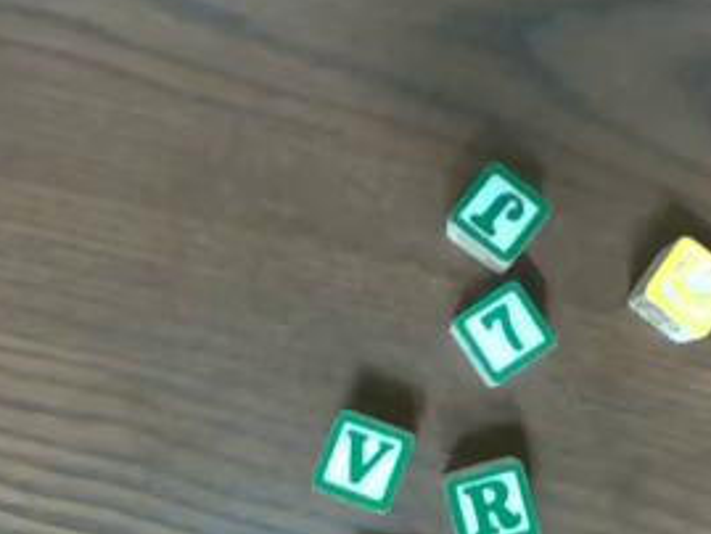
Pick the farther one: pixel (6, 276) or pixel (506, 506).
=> Pixel (6, 276)
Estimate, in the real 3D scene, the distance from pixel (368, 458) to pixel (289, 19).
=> 19.2 cm
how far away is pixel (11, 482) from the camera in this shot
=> 35.9 cm
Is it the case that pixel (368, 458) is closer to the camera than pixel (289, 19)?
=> Yes
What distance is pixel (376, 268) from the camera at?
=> 36.2 cm
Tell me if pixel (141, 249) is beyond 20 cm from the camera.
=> Yes
